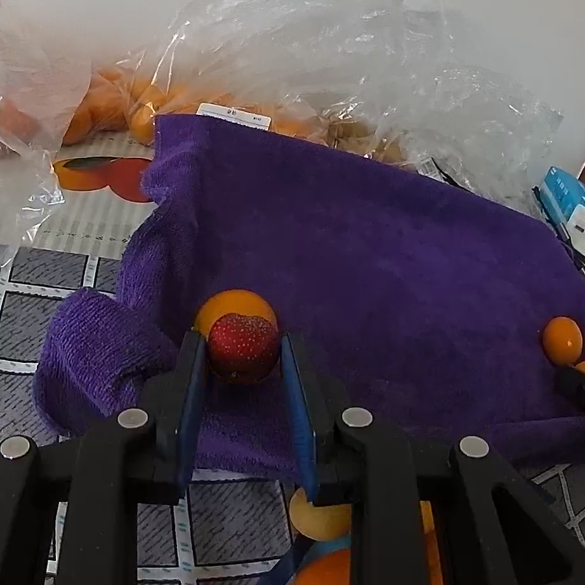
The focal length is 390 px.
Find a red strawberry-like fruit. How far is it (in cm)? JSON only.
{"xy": [243, 346], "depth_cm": 11.2}
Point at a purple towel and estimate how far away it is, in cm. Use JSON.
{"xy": [423, 292], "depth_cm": 22.5}
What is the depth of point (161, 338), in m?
0.125
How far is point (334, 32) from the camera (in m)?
0.304
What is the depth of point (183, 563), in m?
0.099
